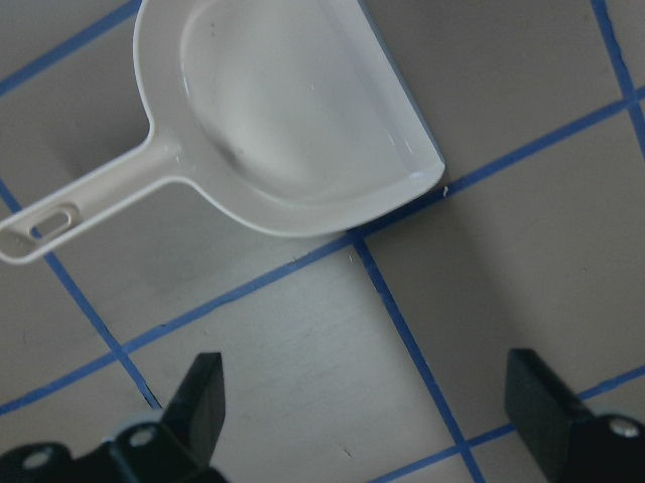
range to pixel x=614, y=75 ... 36.0 centimeters
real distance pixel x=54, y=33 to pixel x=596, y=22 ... 40.8 centimeters
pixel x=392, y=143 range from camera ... 37.4 centimeters
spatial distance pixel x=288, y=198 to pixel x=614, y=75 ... 26.9 centimeters
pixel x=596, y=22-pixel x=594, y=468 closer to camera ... pixel x=594, y=468
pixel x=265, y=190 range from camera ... 38.3 centimeters
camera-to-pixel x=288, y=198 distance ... 38.2 centimeters
